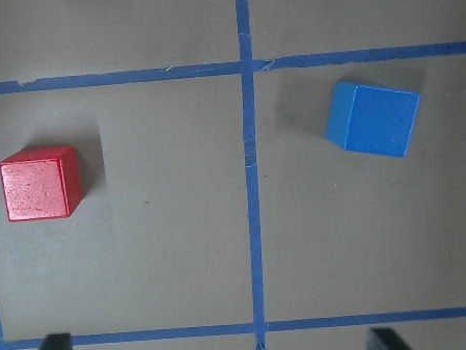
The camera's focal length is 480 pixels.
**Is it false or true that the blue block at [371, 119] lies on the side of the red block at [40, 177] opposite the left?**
True

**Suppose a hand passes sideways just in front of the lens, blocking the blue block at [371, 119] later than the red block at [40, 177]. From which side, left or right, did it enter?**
Left

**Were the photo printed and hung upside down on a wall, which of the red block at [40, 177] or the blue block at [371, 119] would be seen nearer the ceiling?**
The red block

